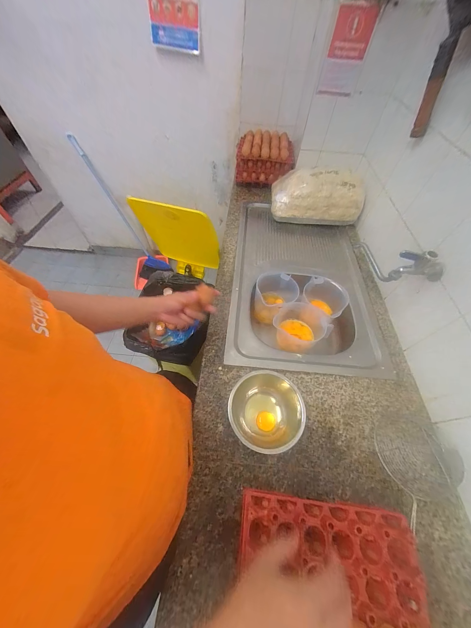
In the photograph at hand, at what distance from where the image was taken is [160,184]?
62.20 inches

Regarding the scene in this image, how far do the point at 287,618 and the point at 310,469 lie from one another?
287 mm

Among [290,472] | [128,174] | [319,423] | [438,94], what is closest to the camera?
[290,472]

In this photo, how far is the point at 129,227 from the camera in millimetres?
1785

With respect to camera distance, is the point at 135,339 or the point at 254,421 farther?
the point at 135,339

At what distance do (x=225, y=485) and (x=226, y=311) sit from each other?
18.31 inches

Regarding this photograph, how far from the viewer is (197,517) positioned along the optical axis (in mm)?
439

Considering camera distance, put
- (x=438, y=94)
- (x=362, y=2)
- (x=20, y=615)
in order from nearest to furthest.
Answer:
(x=20, y=615) < (x=438, y=94) < (x=362, y=2)

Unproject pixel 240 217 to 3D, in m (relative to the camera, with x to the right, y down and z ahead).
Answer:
(0.024, -0.457, 1.026)

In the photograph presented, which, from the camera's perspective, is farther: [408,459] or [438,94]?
[438,94]

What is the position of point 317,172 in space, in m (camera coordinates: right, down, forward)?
(0.353, -0.608, 0.928)

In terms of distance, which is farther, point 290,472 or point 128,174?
point 128,174

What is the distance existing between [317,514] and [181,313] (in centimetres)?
47.3

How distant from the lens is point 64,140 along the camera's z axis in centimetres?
133.0

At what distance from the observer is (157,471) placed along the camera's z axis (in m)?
0.309

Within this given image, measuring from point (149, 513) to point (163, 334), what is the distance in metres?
0.796

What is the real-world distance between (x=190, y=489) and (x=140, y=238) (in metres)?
1.896

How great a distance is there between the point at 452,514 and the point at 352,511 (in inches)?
10.51

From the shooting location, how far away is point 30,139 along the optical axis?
1.383 meters

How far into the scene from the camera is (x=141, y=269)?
1927 mm

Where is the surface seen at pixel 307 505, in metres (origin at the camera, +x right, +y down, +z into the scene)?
(0.130, 0.347, 0.390)

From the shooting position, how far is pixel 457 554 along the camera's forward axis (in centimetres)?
42.8

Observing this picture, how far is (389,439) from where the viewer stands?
0.533m
